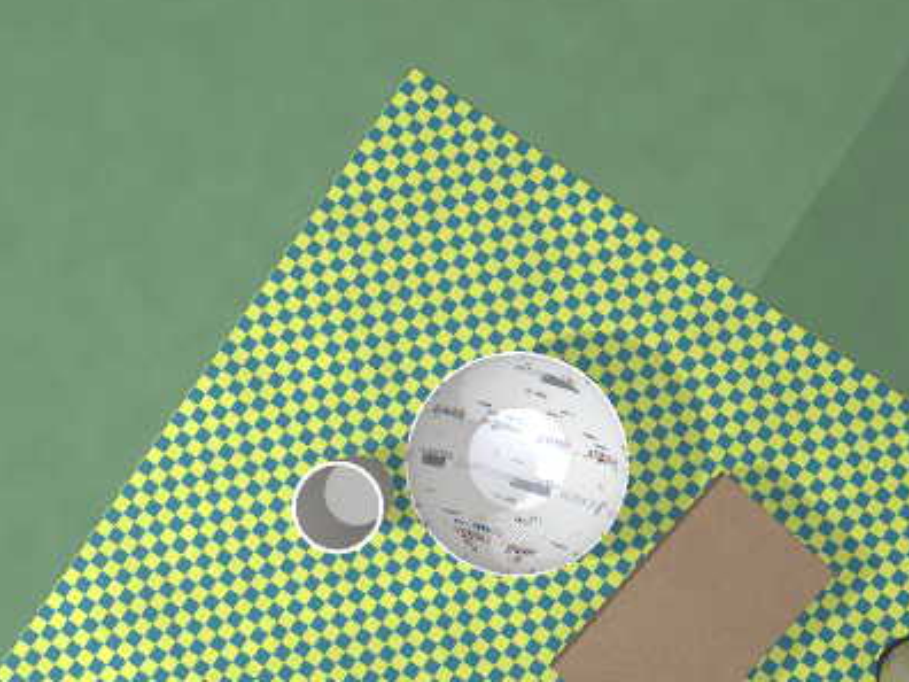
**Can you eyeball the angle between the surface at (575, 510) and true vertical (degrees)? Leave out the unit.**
50

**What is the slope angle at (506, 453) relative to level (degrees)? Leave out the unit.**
0

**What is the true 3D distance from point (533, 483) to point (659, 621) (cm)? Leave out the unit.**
13.0

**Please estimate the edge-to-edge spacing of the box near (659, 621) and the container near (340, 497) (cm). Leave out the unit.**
15.6

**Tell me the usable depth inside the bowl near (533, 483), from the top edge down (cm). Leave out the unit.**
4.1

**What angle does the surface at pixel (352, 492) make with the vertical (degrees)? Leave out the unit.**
90

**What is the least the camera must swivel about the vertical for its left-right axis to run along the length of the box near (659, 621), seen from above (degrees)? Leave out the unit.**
48

